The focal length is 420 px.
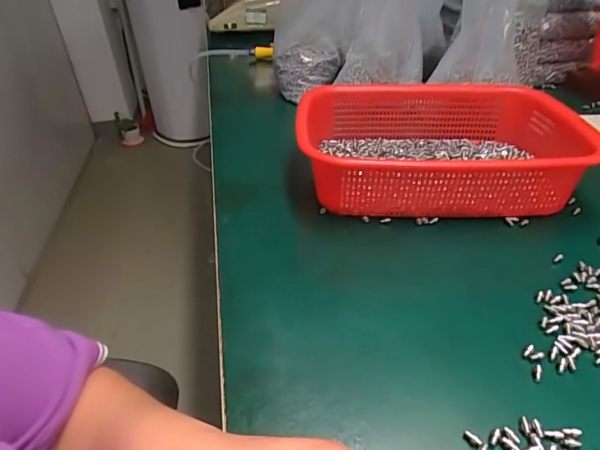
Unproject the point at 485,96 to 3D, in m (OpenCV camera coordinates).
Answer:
(0.227, -0.157, 0.510)

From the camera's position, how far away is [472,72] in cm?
53.0

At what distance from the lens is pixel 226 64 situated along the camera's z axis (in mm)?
1017

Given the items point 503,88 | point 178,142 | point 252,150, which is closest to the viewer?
point 503,88

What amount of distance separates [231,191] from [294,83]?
29.8 cm

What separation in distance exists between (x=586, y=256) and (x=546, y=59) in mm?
473

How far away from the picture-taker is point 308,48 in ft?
2.23

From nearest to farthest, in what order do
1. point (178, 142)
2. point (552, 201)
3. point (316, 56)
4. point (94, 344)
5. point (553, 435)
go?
point (553, 435) → point (94, 344) → point (552, 201) → point (316, 56) → point (178, 142)

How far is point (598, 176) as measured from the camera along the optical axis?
0.47 metres

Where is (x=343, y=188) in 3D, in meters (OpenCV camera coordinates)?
(0.041, -0.034, 0.396)

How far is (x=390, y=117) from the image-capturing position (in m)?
0.53

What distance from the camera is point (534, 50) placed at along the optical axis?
0.62 meters

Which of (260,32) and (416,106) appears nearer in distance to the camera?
(416,106)

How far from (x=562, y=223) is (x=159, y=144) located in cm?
264.6

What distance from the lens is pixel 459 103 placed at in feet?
1.70

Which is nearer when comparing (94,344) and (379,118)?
(94,344)

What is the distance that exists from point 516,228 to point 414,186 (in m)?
0.11

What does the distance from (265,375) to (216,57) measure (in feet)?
2.98

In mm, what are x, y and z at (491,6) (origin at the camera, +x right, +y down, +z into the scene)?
(221, -252, 482)

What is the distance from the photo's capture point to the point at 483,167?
35.5 cm

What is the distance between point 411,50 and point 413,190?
0.28 m

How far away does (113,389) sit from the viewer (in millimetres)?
297

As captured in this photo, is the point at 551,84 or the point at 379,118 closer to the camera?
the point at 379,118
